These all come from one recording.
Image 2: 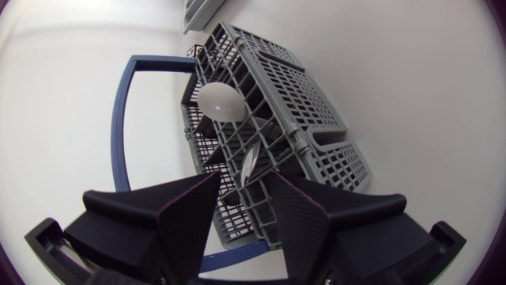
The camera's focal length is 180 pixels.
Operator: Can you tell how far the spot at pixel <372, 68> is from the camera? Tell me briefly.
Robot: It's about 15.4cm away.
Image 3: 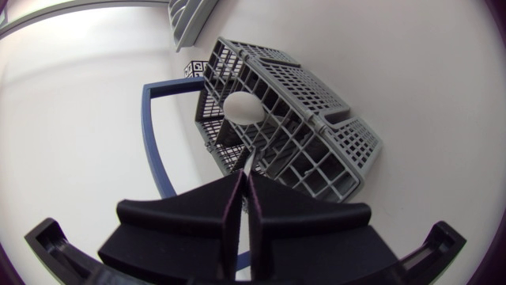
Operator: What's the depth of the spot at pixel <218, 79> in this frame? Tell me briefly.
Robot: I'd say 21.1cm.
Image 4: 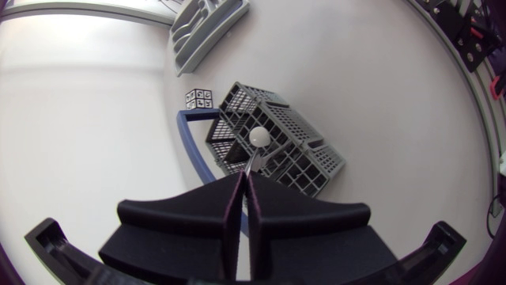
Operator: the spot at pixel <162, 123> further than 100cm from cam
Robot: No.
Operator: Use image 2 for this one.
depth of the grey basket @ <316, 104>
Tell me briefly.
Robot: Roughly 16.8cm.
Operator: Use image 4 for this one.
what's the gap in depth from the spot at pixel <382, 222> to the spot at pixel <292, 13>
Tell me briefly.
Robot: By about 11.8cm.
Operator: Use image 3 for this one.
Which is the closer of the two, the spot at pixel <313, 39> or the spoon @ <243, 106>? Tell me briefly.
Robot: The spoon @ <243, 106> is the nearer one.
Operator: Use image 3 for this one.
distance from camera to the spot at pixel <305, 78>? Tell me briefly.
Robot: Around 20.5cm.
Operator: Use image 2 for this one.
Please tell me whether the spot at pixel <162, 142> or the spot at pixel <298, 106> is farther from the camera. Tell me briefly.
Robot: The spot at pixel <162, 142> is the more distant one.
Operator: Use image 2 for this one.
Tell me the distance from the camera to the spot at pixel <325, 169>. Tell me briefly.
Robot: 10.4cm from the camera.
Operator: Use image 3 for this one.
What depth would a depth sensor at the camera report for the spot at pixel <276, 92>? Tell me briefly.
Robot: Estimated at 14.7cm.
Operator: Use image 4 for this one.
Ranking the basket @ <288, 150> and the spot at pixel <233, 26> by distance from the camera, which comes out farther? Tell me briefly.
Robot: The more distant is the spot at pixel <233, 26>.
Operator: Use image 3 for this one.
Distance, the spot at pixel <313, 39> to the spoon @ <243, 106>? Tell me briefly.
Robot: roughly 17.1cm
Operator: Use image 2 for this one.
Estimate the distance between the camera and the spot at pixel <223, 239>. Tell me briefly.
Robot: It's 17.6cm away.
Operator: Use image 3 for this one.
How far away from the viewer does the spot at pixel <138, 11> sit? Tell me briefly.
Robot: Approximately 84.9cm.
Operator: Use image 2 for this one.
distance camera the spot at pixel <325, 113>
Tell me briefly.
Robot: The spot at pixel <325, 113> sits about 16.6cm away.
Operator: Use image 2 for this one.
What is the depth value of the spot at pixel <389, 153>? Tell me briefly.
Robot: 14.2cm or so.
